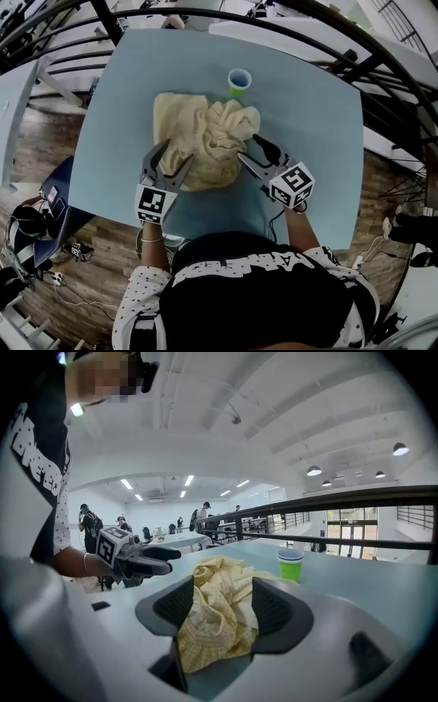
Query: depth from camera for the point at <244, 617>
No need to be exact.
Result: 13 cm
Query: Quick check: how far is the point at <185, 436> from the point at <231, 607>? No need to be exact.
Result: 334 cm
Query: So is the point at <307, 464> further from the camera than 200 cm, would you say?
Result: Yes
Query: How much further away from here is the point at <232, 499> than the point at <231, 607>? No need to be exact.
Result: 582 cm
